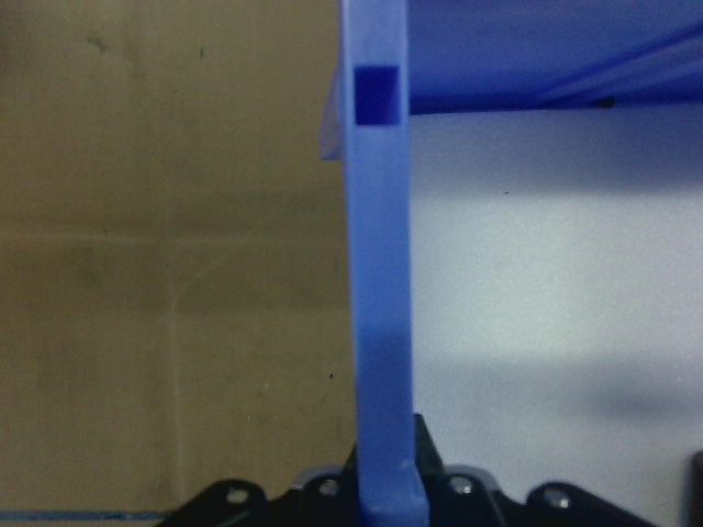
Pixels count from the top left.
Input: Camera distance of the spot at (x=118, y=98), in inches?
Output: Depth: 12.6 inches.
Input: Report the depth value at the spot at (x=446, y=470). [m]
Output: 0.123 metres, roughly.
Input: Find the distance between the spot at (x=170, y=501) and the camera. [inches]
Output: I'd estimate 16.1 inches.
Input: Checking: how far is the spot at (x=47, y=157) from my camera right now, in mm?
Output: Roughly 327 millimetres.
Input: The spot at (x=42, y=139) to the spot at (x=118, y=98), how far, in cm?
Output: Best guess: 5.7 centimetres.
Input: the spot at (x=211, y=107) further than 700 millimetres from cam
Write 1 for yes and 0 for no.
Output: 0
